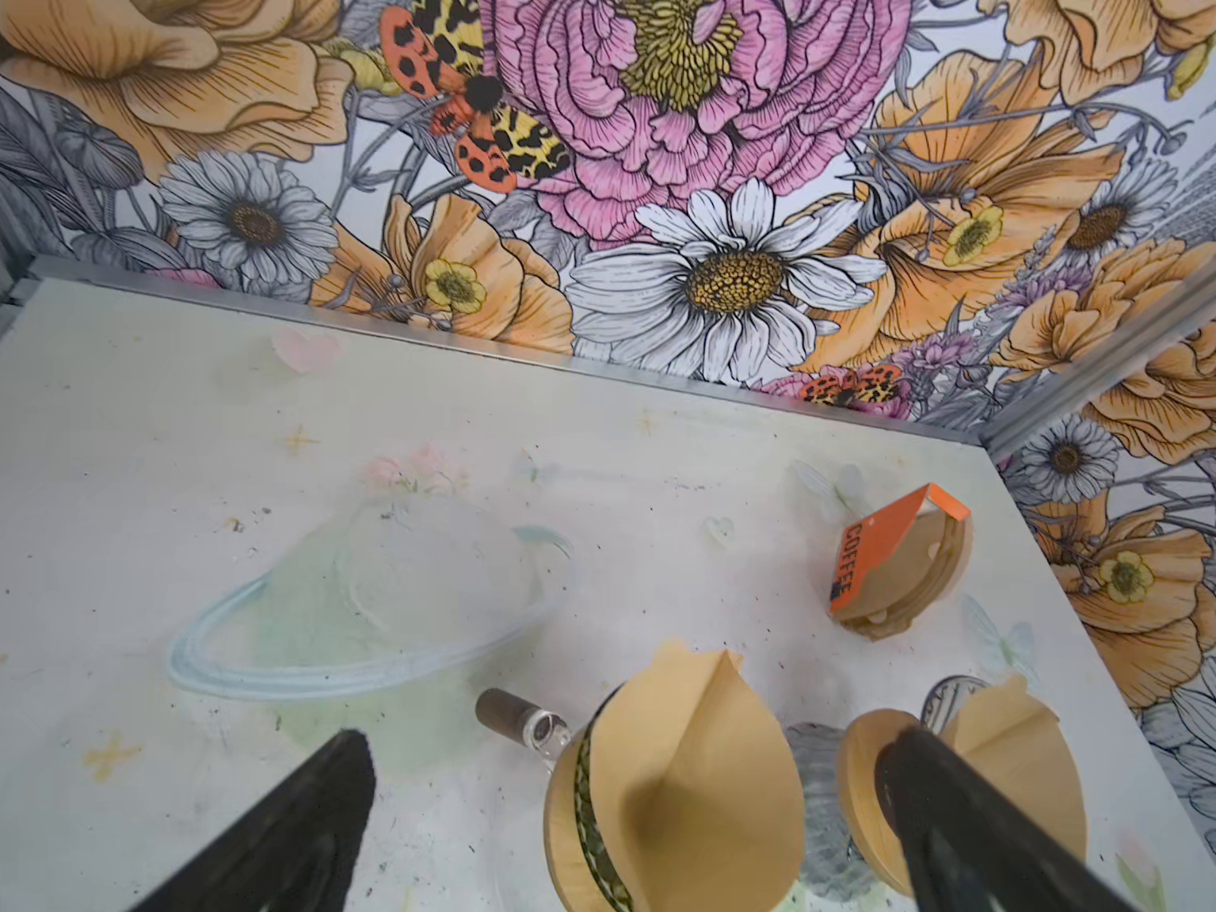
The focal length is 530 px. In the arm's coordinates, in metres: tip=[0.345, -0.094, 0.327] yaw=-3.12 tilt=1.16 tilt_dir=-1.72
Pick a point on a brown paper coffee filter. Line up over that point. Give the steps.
Brown paper coffee filter: pixel (1004, 738)
Where the gripper would land: (445, 869)
Error right in the picture ≈ 0.304 m
Error up in the picture ≈ 0.053 m
Picture right, in the arm's axes = (cos(yaw), sin(yaw)) = (cos(-3.12), sin(-3.12)) = (-1.000, -0.022)
Picture up, in the arm's axes = (-sin(yaw), cos(yaw)) = (0.022, -1.000)
Move = error right × picture right + error up × picture up = 0.304 × (-1.000, -0.022) + 0.053 × (0.022, -1.000) = (-0.303, -0.060) m
Goal = tip + move = (0.345, -0.094) + (-0.303, -0.060) = (0.042, -0.154) m
Length of the move = √((-0.303)² + (-0.060)²) = 0.309 m
Lined up already (within 0.02 m)? 0.309 ≥ 0.02, so no
